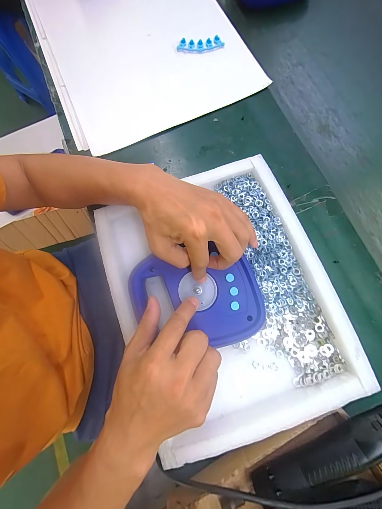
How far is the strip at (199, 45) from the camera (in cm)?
46.2
